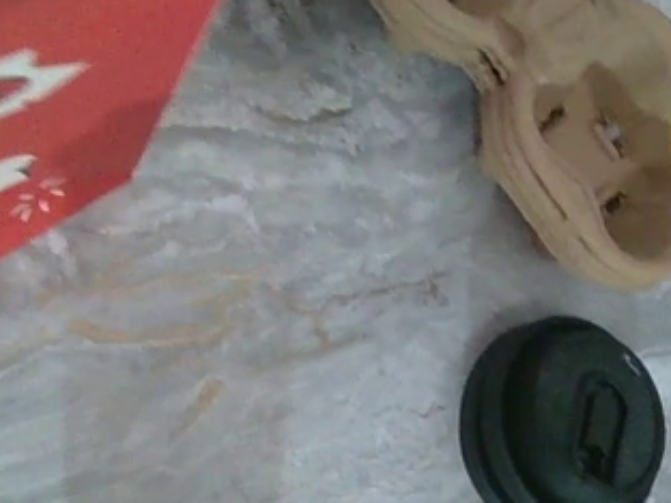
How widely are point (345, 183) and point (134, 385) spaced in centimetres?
11.0

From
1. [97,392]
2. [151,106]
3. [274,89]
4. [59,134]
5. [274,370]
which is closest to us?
[59,134]

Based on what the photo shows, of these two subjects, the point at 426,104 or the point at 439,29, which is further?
the point at 426,104

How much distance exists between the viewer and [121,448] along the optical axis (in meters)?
0.288

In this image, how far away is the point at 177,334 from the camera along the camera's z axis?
0.303 meters

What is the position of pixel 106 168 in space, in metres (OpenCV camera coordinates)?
(-0.068, -0.025, 0.270)

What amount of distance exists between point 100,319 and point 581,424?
0.180 meters

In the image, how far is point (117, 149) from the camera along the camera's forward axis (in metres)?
0.254

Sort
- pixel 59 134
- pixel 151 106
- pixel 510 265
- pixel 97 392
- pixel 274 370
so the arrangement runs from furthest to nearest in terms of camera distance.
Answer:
pixel 510 265, pixel 274 370, pixel 97 392, pixel 151 106, pixel 59 134

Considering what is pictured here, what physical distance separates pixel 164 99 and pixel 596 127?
0.669 feet

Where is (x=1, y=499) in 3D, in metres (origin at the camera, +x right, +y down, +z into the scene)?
(-0.102, 0.077, 0.273)

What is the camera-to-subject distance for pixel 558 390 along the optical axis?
315mm

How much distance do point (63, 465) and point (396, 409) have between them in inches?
4.68

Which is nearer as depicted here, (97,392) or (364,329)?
(97,392)

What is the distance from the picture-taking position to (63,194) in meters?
0.269

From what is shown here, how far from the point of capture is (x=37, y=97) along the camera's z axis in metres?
0.178

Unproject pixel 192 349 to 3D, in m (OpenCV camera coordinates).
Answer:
(-0.049, 0.034, 0.304)

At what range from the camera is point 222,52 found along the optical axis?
33.1 cm

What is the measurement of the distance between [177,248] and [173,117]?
4.8 cm

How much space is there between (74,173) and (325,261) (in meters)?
0.107

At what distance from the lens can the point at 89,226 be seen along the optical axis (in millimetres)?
300

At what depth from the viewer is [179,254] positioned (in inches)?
12.17
